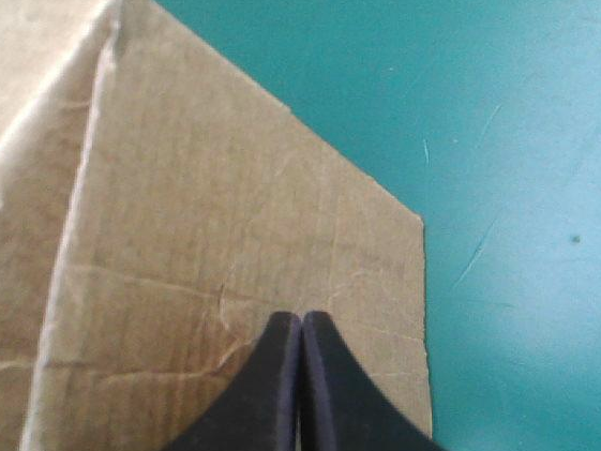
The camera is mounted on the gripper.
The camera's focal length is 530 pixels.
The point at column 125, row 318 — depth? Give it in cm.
Approximately 9.3 cm.
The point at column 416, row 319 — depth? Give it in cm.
Approximately 22.4 cm.
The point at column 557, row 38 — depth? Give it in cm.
Approximately 23.2 cm.
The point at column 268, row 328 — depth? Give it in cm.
Approximately 10.8 cm.
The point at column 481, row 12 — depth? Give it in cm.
Approximately 25.1 cm.
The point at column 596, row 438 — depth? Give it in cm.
Approximately 19.5 cm.
